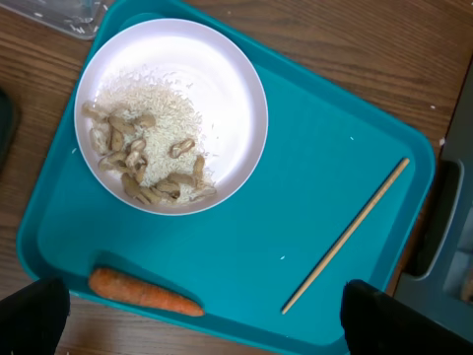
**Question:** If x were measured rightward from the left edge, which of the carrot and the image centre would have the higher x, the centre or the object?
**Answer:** the centre

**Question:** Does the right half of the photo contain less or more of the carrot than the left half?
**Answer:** less

